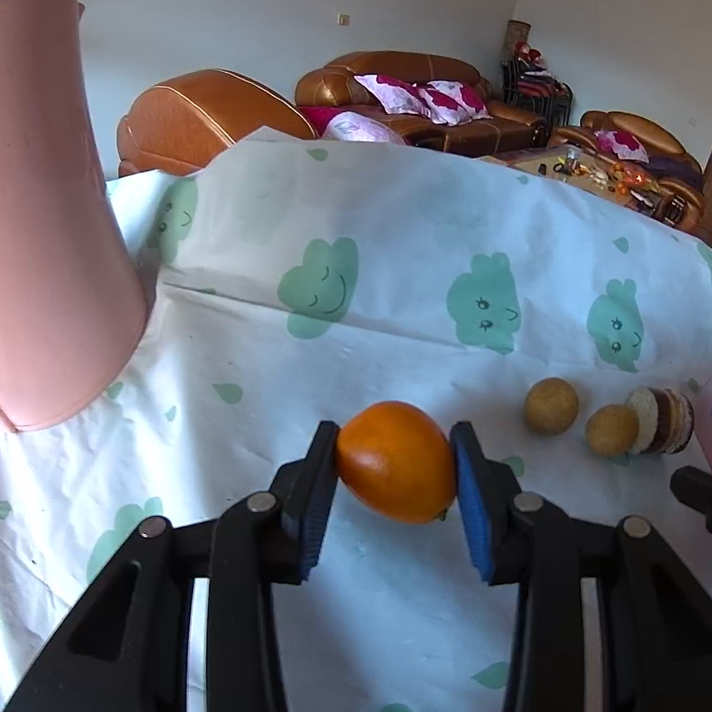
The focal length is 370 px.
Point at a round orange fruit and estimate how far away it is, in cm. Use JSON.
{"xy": [396, 461], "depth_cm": 9.7}
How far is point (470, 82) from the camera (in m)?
2.71
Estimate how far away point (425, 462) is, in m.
0.10
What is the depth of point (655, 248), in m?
0.21
